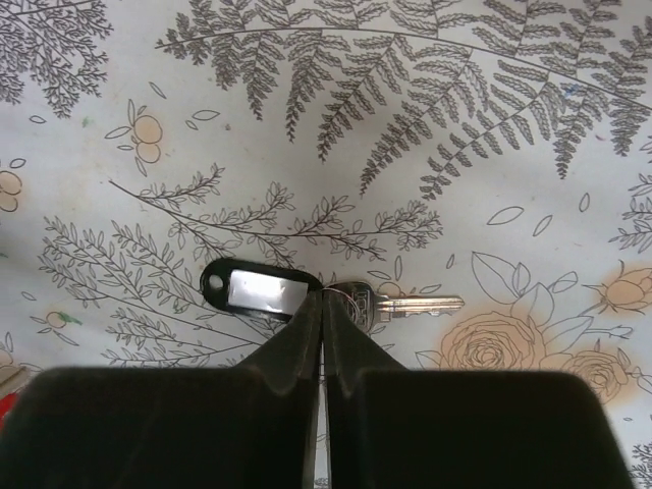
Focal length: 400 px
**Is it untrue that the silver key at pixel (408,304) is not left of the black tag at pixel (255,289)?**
no

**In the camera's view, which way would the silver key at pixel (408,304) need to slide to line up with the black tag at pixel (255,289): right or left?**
left

